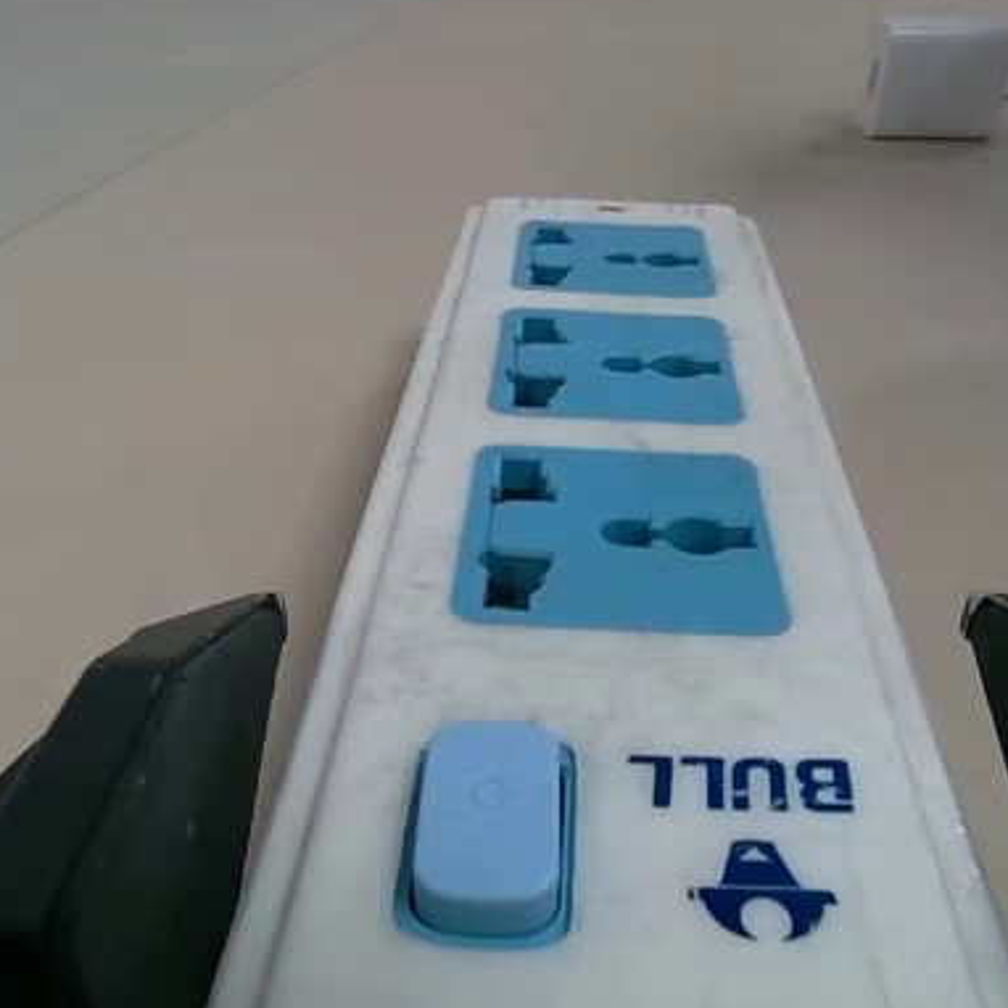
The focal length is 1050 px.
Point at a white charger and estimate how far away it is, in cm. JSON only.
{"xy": [945, 77], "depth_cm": 34.2}
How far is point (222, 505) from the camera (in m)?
0.184
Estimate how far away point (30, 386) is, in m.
0.218
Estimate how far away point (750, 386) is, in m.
0.144
